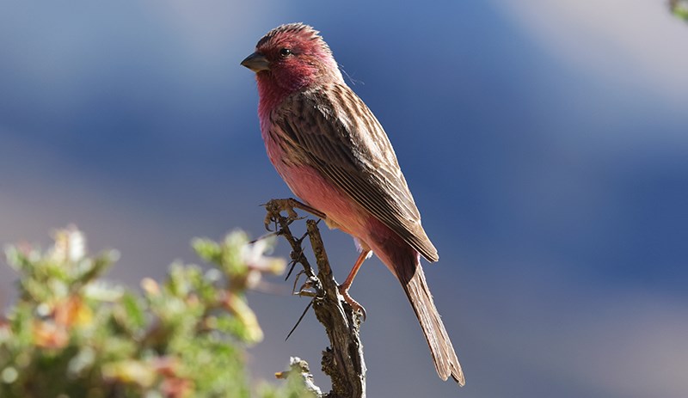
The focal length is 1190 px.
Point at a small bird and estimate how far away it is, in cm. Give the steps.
Location: (345, 168)
Edge pixels: (267, 33), (463, 382)
Span in pixels = √((463 - 267)² + (382 - 33)²) = 400 px
Actual span ≈ 14.2 cm
Distance from the camera = focal length × actual span / span in pixels = 1190 × 14.2 / 400 = 42.2 cm
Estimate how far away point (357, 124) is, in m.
0.43
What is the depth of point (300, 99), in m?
0.44
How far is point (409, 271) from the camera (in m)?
0.40
